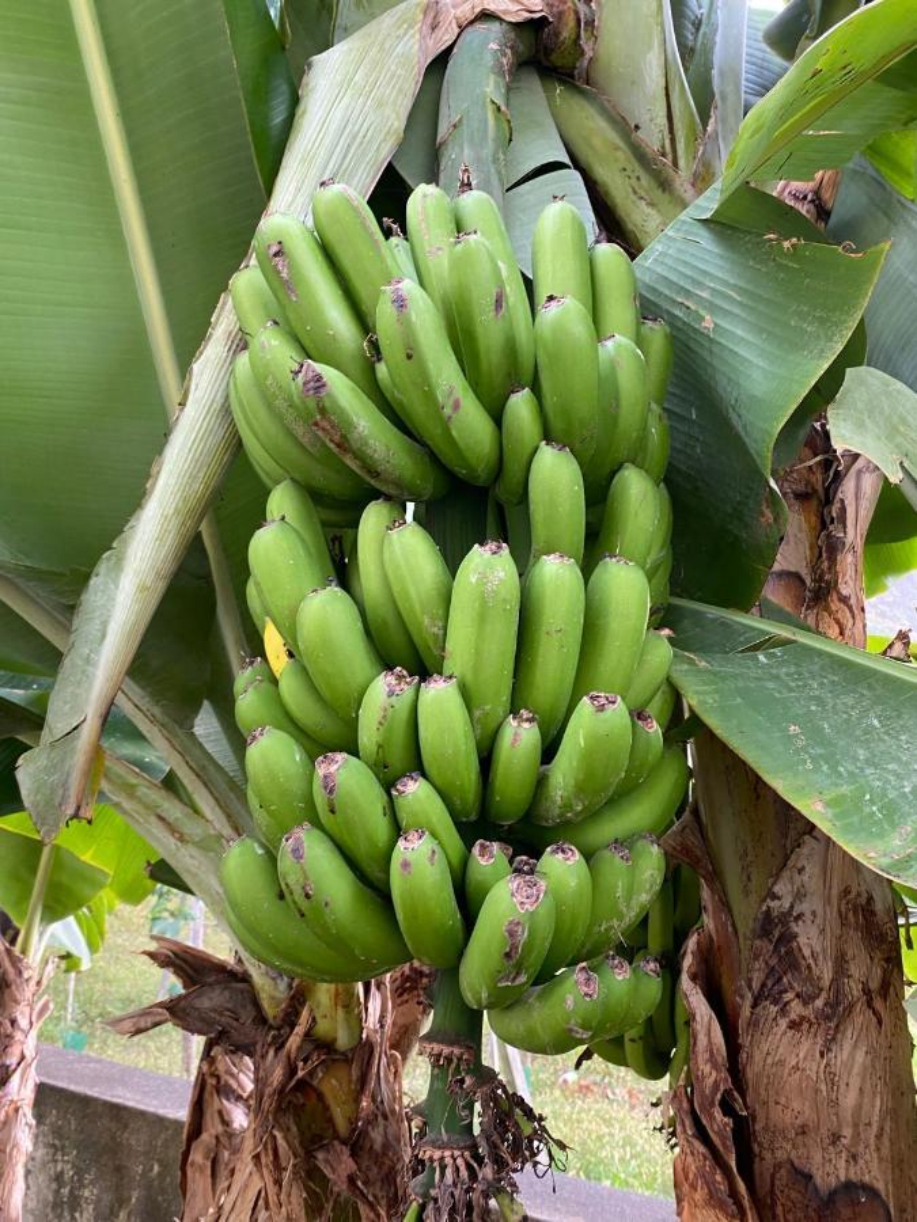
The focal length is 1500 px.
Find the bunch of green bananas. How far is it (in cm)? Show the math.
Pixel: (466, 652)
Edge pixels: (419, 190), (507, 1039)
Size in pixels = sqrt((507 - 419)^2 + (1039 - 190)^2) = 854 px
Actual size: about 59.9 cm
Depth = focal length * actual size / size in pixels = 1500 * 59.9 / 854 = 105.2 cm
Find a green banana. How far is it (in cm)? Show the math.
Pixel: (485, 637)
Edge pixels: (482, 754), (485, 545)
Size in pixels = sqrt((485 - 482)^2 + (754 - 545)^2) = 209 px
Actual size: about 14.0 cm
Depth = focal length * actual size / size in pixels = 1500 * 14.0 / 209 = 100.5 cm
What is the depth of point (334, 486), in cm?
114.1
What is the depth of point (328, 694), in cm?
103.8
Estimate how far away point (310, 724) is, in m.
1.066
